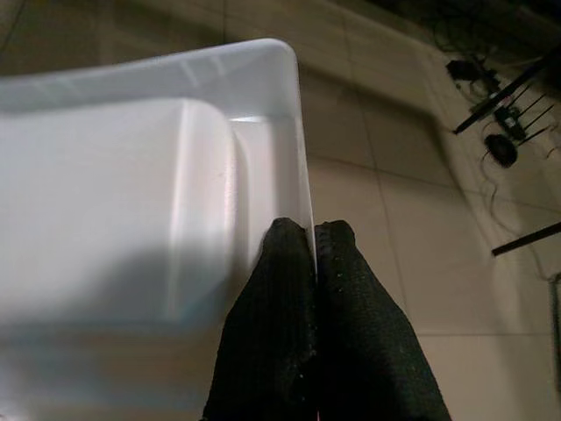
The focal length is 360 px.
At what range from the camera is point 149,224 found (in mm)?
94

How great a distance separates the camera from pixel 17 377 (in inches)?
3.65

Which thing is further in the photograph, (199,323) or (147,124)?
(147,124)

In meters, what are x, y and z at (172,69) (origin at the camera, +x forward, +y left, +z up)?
(0.122, 0.038, 0.048)

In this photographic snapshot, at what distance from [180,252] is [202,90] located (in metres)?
0.068

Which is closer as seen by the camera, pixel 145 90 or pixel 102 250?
pixel 102 250

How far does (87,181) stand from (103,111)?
2.7cm

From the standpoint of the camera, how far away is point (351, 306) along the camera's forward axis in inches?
2.43

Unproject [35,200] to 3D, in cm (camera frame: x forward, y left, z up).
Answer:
(10.1, 7.2, 0.2)

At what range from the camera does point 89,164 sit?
105 mm

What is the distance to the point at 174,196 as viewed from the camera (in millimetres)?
99

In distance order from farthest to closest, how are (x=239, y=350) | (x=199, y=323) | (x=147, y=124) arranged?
(x=147, y=124) → (x=199, y=323) → (x=239, y=350)

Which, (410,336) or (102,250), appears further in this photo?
(102,250)

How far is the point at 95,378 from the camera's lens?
0.088 meters

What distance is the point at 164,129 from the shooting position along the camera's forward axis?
0.364 feet

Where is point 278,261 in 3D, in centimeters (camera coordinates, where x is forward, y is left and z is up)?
(7.1, 0.1, -1.1)

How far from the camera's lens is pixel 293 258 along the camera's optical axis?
7.2 centimetres

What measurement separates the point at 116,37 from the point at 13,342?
3.595 feet

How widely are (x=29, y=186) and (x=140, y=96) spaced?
0.159 feet

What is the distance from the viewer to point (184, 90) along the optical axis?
0.427 feet

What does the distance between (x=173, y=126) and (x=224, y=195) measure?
0.030 m

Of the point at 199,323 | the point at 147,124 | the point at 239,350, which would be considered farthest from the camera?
the point at 147,124
